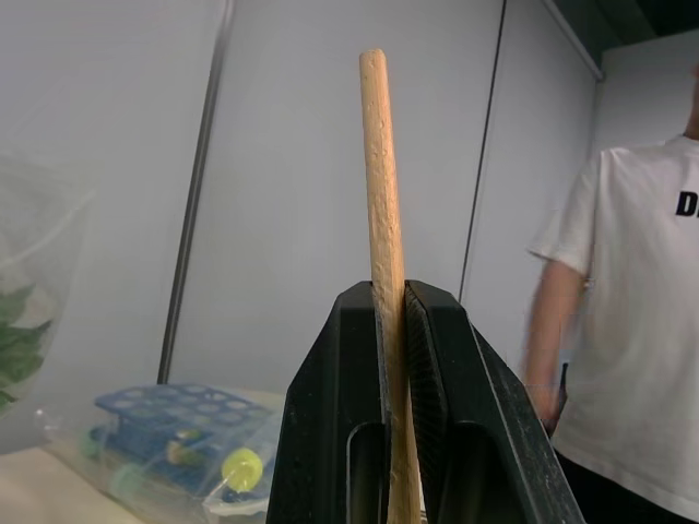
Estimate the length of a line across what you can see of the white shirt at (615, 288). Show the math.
Actual size ≈ 67.1 cm
Opposite edges: (615, 149), (615, 480)
Size in the image = 480 - 149 = 331 px
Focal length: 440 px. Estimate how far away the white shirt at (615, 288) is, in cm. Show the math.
Distance from the camera = focal length × actual size / size in the image = 440 × 67.1 / 331 = 89.2 cm
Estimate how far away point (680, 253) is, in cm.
77.5
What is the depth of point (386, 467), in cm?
6.0
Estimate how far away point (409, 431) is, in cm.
8.6
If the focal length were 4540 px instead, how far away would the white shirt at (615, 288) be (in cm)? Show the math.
Distance from the camera = focal length × actual size / size in the image = 4540 × 67.1 / 331 = 920.3 cm
